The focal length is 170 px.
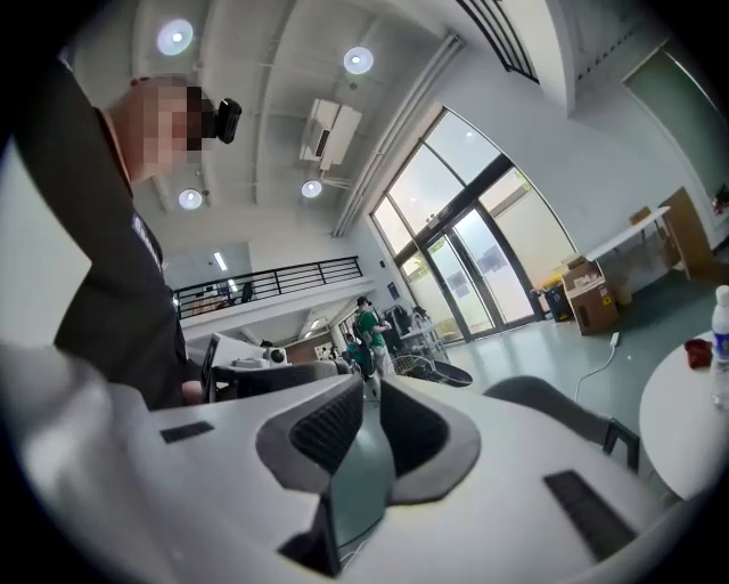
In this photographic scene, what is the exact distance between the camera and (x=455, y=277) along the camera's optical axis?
330.5 centimetres

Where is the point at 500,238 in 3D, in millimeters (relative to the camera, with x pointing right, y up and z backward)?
(2195, 900, -2401)

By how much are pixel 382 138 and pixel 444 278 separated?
3.301 meters

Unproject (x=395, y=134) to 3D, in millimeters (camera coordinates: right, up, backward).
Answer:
(556, 3368, -2857)

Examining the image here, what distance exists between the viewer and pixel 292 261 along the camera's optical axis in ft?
14.812

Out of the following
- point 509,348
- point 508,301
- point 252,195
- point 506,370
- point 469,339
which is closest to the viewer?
point 506,370

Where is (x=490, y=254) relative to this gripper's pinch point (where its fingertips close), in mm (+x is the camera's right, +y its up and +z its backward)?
(2130, 716, -2516)

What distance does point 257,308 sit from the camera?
11.609ft

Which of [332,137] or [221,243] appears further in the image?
[221,243]

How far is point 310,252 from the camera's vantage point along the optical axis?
4.849 meters

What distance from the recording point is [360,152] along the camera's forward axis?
372.7cm

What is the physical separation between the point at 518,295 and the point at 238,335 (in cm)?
639.6

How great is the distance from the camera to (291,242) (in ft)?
15.575

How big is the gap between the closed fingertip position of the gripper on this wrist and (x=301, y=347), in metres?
7.900

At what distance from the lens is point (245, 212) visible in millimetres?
4155

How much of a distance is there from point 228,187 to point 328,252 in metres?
3.365

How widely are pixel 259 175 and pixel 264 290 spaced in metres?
2.939

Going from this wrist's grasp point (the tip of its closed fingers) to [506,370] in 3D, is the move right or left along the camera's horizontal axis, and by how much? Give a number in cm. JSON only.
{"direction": "right", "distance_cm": 164.6}

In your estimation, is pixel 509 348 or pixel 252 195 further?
pixel 252 195

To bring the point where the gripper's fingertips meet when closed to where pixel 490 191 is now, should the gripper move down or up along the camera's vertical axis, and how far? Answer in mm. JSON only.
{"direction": "up", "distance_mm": 1797}

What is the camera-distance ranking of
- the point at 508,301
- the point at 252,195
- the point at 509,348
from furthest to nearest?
the point at 252,195 > the point at 508,301 > the point at 509,348

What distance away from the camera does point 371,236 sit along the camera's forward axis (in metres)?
4.543

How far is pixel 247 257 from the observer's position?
470.9 cm

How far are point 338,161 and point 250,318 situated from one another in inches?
164.99

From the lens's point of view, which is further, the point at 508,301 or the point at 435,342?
the point at 435,342

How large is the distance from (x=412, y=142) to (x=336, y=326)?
6.817 metres

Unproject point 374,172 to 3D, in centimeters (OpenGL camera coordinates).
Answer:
(11.2, 295.0, -372.5)
